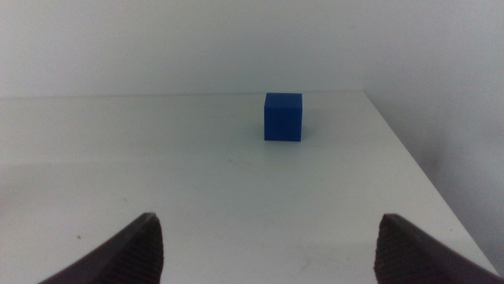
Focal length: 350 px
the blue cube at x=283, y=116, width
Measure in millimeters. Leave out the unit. 50
